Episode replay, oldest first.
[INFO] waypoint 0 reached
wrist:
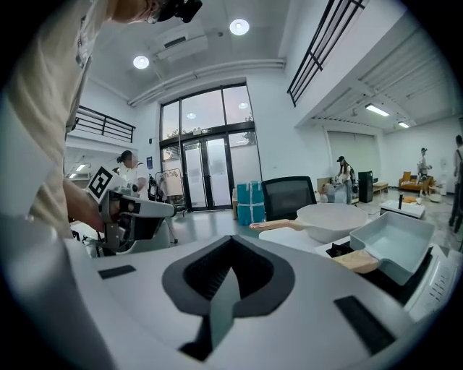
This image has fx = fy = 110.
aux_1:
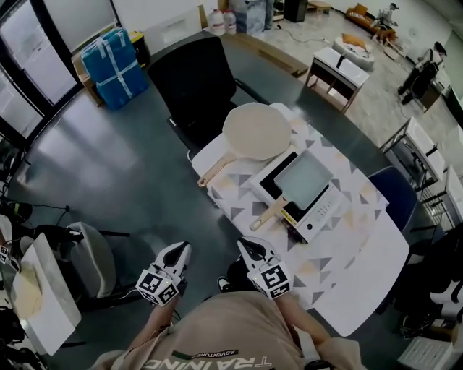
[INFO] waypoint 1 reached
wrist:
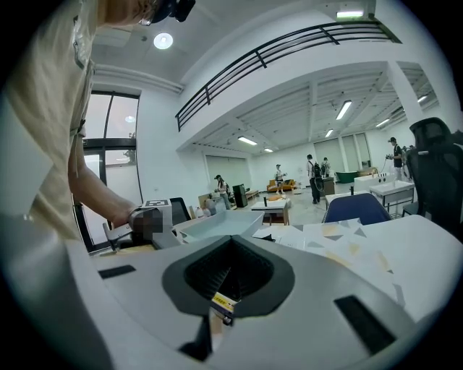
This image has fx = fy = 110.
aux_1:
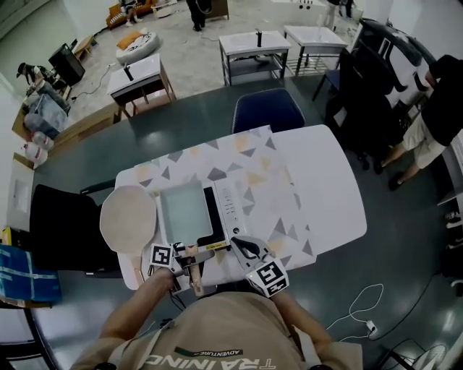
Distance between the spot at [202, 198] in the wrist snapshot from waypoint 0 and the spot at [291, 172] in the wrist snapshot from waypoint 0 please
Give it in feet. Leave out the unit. 9
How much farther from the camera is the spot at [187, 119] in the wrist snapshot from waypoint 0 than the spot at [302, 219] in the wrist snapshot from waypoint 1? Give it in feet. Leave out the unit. 4
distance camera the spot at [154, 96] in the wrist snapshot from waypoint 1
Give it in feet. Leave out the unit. 9
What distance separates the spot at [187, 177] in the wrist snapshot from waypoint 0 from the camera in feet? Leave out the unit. 12
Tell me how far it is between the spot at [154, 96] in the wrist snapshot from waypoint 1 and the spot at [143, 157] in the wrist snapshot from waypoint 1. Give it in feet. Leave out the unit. 7
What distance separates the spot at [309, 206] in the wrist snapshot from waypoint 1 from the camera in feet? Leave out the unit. 10
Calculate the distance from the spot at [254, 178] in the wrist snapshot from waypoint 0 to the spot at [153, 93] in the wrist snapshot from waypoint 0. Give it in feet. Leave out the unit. 16
